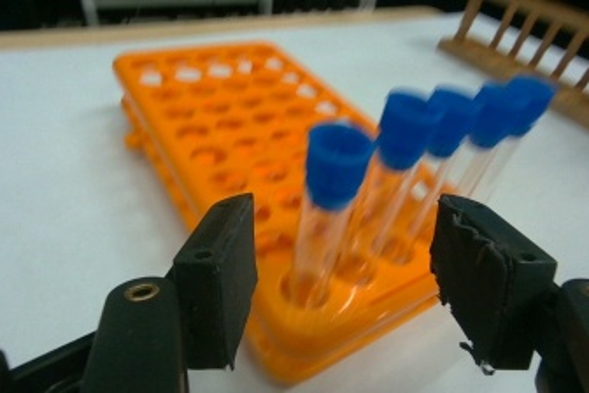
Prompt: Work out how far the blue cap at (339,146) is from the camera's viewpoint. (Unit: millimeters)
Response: Estimated at 94 millimeters.

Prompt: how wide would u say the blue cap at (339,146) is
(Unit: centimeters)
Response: I'd say 1.4 centimeters.

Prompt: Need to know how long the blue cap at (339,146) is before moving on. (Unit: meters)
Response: Somewhere around 0.021 meters.

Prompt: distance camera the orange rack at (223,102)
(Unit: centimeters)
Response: I'd say 23.3 centimeters.

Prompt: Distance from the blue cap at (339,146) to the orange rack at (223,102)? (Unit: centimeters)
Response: About 16.0 centimeters, straight-line.

